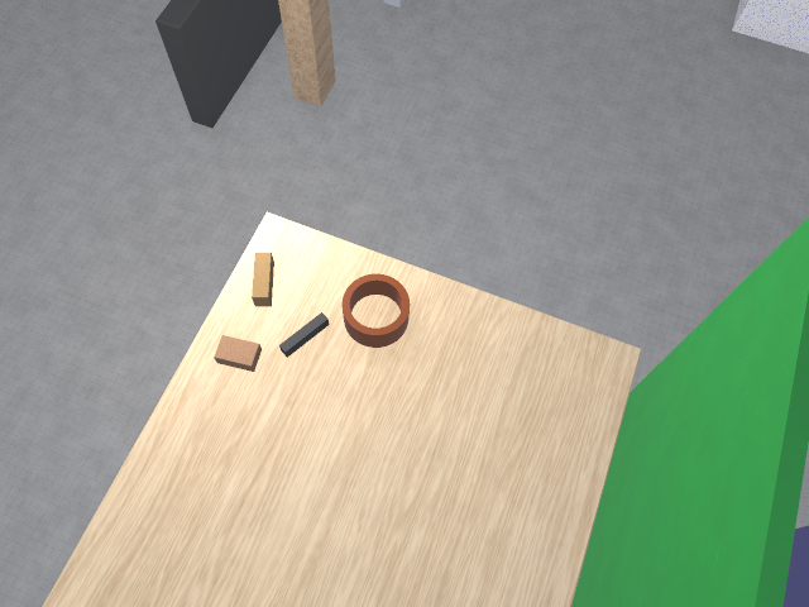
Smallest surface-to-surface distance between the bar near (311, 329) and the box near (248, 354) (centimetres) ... 2.8
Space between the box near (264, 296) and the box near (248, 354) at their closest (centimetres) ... 6.3
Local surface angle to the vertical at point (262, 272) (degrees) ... 89
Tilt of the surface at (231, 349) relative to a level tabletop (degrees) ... 0
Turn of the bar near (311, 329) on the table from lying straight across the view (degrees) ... 42
